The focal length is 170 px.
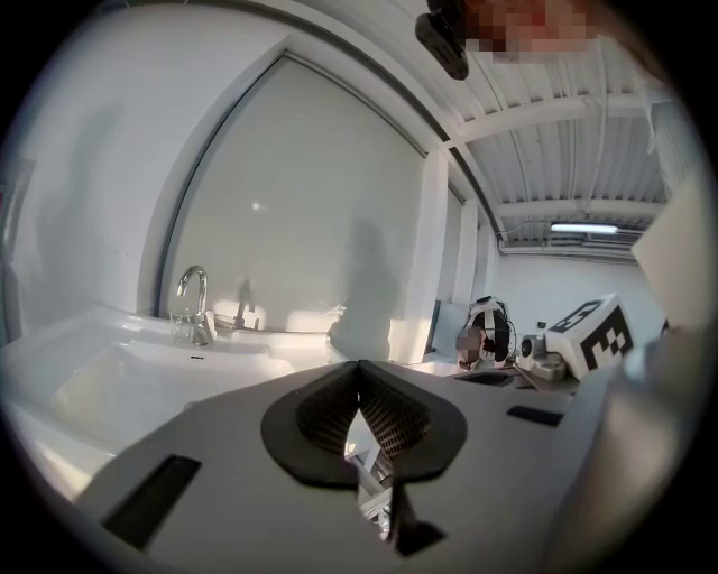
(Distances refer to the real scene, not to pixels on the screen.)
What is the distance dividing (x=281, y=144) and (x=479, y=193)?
8.136 feet

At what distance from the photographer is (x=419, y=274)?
1.277m

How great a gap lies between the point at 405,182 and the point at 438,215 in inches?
15.22

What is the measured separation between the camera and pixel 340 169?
2.775 feet

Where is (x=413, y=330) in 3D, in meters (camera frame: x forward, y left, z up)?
(1.237, -0.427, -0.351)

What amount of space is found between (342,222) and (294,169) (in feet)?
1.195

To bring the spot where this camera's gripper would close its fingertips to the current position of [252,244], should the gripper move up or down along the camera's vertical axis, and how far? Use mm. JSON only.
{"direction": "up", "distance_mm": 218}

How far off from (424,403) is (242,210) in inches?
31.60

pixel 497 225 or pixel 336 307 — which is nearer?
pixel 336 307

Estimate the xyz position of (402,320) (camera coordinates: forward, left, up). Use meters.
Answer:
(1.294, -0.351, -0.282)

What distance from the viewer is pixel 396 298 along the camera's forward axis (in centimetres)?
122.0

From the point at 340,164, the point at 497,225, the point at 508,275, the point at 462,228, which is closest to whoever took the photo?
the point at 340,164

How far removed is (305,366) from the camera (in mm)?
532

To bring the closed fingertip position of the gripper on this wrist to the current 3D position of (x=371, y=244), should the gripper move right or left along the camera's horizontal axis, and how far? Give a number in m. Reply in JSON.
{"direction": "right", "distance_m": 0.080}

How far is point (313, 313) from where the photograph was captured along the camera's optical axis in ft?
2.724

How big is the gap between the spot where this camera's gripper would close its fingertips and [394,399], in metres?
0.043

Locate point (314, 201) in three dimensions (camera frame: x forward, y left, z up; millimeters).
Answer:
(778, 214, 416)

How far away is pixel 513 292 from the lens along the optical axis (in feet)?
9.064

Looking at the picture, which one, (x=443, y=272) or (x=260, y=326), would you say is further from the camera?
(x=443, y=272)

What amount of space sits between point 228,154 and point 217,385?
0.860m

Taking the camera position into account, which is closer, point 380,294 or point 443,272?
point 380,294

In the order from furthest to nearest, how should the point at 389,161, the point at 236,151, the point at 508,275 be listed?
the point at 508,275, the point at 389,161, the point at 236,151

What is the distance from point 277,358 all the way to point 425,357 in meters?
1.660

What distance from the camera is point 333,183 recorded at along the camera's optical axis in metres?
0.832

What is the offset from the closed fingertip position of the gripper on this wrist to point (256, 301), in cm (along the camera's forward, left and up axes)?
(54.8, 44.1, -1.7)

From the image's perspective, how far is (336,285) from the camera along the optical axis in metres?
0.900

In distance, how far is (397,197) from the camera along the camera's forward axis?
1.160 metres
